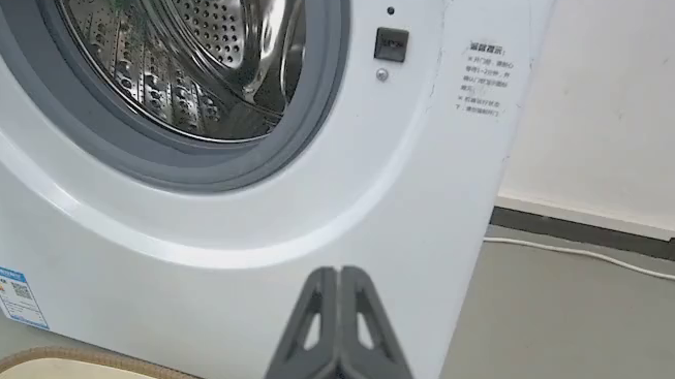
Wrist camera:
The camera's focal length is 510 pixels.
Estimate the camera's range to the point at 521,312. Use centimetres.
~84.1 cm.
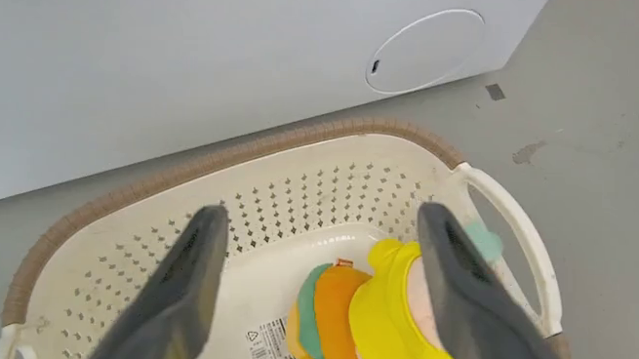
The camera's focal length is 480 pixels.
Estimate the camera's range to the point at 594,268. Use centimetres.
~47.3 cm.
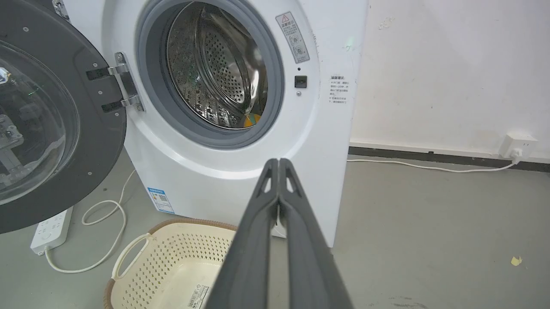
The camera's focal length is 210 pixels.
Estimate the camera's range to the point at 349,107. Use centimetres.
~39.1 cm.
